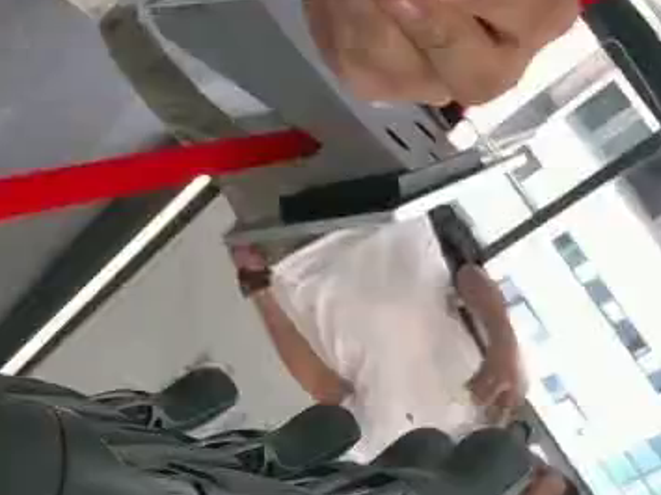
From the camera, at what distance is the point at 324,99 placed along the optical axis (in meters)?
1.182

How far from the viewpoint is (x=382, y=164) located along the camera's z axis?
1.147 meters

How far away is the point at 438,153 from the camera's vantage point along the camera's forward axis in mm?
1216

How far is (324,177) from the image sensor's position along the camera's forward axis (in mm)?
1218

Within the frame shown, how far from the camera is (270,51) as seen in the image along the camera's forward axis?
1.222 m

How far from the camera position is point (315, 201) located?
1.194 m

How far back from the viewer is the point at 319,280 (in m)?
1.574
